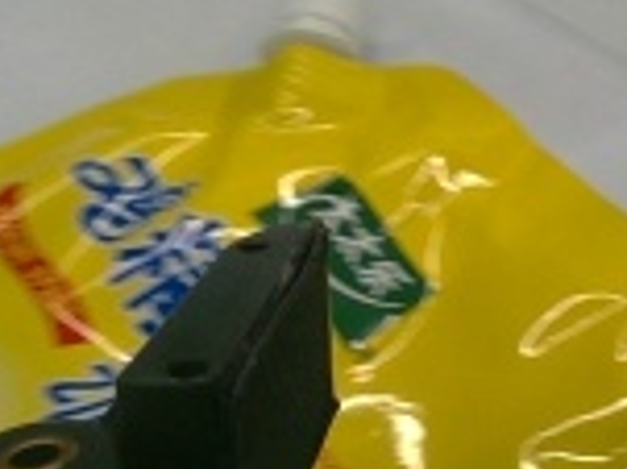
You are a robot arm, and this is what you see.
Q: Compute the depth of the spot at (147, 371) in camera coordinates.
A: About 7.3 cm.
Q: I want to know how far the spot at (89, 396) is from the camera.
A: About 15.2 cm.
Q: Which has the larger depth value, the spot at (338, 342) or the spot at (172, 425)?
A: The spot at (338, 342).
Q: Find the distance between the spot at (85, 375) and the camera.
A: About 15.4 cm.
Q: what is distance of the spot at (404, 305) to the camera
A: About 15.4 cm.
